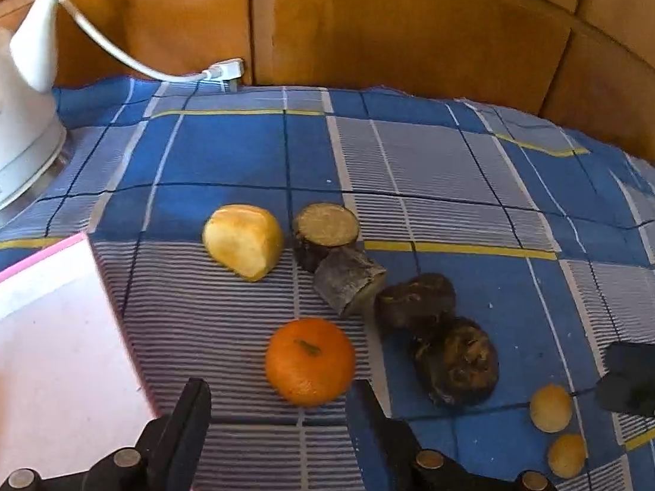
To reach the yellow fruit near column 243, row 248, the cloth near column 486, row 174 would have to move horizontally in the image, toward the left.
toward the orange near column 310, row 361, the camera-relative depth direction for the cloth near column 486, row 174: closer
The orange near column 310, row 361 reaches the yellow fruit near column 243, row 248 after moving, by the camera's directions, 3.2 centimetres to the left, 5.1 centimetres up and 4.9 centimetres forward.
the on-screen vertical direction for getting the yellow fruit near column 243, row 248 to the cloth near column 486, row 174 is up
